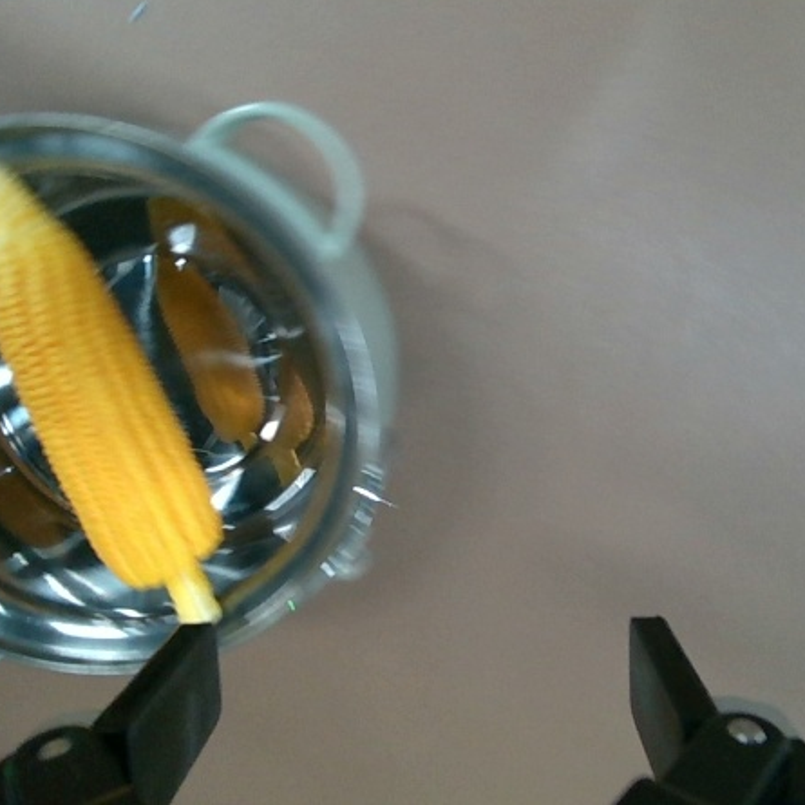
Relative to the gripper, the corn near column 104, row 424 is on the left.
In the pointing direction, the distance still to close between the jaws and the corn near column 104, row 424 is 117 mm.
The up/down offset of the corn near column 104, row 424 from the tool axis, in the gripper's own frame, is 27 mm up.
